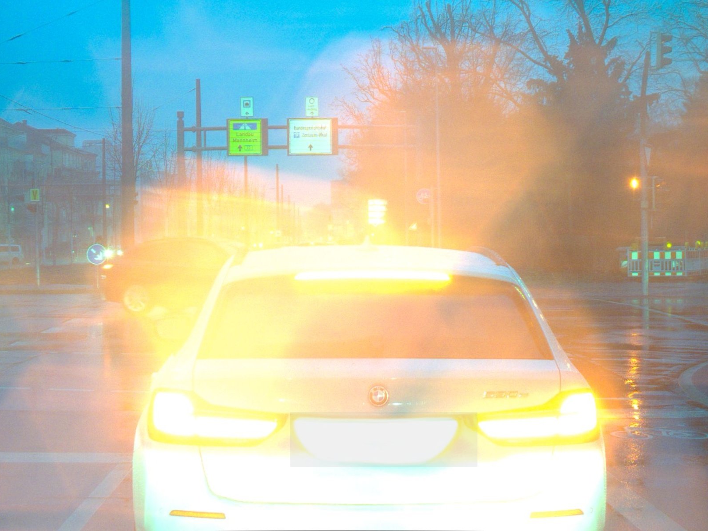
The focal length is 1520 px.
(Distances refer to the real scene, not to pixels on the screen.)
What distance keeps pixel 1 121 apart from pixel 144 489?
45230 millimetres

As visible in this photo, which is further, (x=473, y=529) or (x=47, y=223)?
(x=47, y=223)

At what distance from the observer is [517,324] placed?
5.28 metres

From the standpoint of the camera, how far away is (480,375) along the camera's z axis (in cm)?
525

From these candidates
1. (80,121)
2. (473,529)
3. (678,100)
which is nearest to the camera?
(473,529)

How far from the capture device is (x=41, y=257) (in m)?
49.4

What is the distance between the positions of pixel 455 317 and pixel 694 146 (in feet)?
41.5

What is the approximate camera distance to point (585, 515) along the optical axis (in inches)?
205

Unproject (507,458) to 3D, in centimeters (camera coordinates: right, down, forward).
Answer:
(53, 66, 520)

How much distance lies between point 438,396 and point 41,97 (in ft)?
149

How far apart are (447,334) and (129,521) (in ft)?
4.18

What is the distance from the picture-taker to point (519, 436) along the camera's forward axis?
519cm

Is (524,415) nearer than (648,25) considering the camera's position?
Yes

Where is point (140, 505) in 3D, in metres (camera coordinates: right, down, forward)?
(-0.74, 0.82, 5.22)

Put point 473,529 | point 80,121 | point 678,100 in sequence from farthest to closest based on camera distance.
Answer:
point 80,121 → point 678,100 → point 473,529

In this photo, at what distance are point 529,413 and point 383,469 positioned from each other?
0.54 m

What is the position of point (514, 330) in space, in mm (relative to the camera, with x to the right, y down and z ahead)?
(548, 220, 5191)

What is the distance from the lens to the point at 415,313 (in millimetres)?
5236

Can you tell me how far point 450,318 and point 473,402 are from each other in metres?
0.29

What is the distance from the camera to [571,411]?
17.2 feet

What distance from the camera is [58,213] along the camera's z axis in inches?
1944

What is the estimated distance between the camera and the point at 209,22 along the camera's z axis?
6908 centimetres

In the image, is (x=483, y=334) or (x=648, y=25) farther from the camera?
(x=648, y=25)
